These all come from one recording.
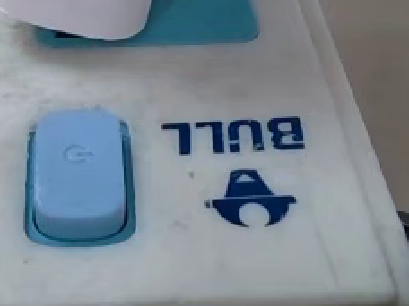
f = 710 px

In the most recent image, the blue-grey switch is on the left.
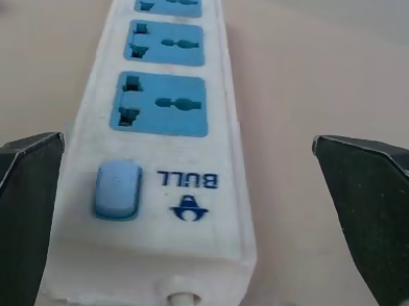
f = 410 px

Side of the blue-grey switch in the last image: left.
